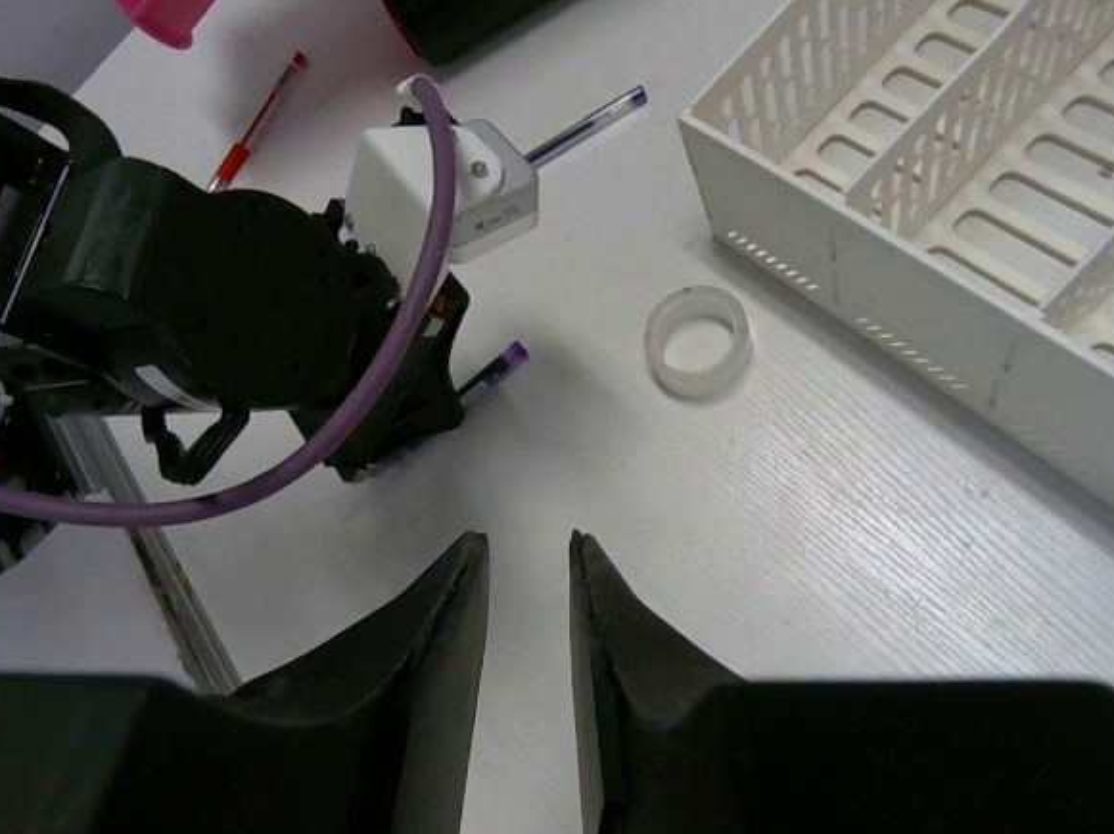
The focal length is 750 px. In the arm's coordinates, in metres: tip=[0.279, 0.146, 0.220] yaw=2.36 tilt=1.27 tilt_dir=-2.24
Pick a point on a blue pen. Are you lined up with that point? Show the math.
Blue pen: pixel (589, 125)
Going straight down, the gripper lands at: (709, 660)
Gap right in the picture ~ -0.048 m
Gap up in the picture ~ 0.308 m
Picture right, in the arm's axes = (cos(yaw), sin(yaw)) = (cos(2.36), sin(2.36)) = (-0.710, 0.704)
Picture up, in the arm's axes = (-sin(yaw), cos(yaw)) = (-0.704, -0.710)
Move = gap right * picture right + gap up * picture up = -0.048 * (-0.710, 0.704) + 0.308 * (-0.704, -0.710) = (-0.183, -0.252) m
Goal = tip + move = (0.279, 0.146) + (-0.183, -0.252) = (0.096, -0.106) m
Length of the move = sqrt((-0.183)**2 + (-0.252)**2) = 0.311 m
Lined up (within 0.02 m)? 0.311 >= 0.02, so no
